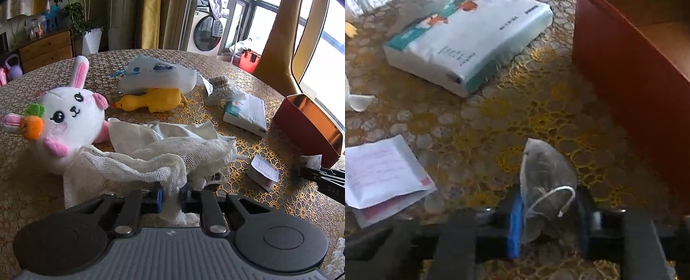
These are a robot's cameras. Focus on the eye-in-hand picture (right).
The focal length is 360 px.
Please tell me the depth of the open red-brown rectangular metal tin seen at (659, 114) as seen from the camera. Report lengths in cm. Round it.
roughly 17cm
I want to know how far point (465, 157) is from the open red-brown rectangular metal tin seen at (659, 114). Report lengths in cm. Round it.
roughly 11cm
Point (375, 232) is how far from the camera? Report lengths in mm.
roughly 83mm
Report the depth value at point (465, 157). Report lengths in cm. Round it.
roughly 20cm
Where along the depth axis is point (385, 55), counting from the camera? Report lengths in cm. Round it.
roughly 26cm
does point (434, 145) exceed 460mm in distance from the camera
nope
